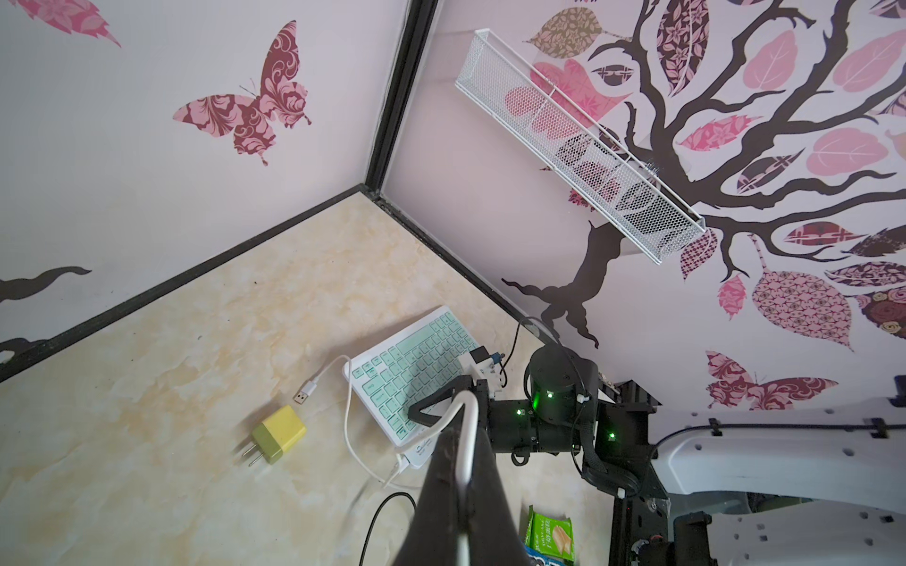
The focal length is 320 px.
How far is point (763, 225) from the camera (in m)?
0.46
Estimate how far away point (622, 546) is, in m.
0.48
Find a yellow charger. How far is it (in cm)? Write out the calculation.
Location: (280, 434)
Edge pixels: (260, 424), (283, 452)
Span in the image = sqrt((283 - 260)^2 + (452 - 424)^2) = 36 px
Actual span: about 4.1 cm
Distance = focal length * actual span / span in the image = 320 * 4.1 / 36 = 36.4 cm
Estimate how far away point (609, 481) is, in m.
0.32
